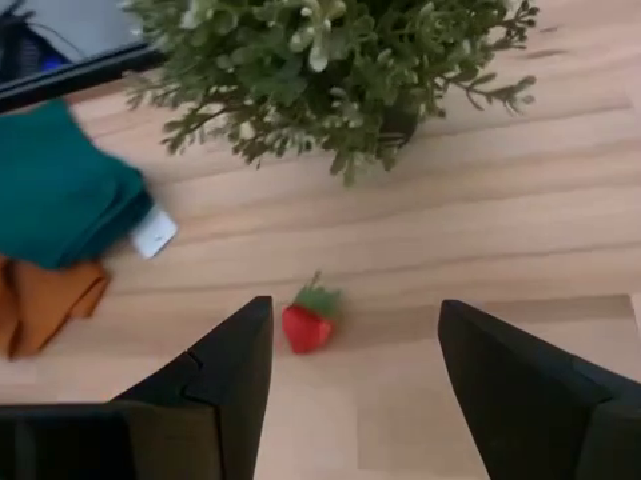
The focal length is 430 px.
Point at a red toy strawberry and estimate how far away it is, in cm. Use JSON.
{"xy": [306, 315], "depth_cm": 26.2}
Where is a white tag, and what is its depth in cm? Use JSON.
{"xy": [155, 231], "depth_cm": 35.6}
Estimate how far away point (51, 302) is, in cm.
36.5
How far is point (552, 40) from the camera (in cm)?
29.5
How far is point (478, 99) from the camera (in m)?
0.299
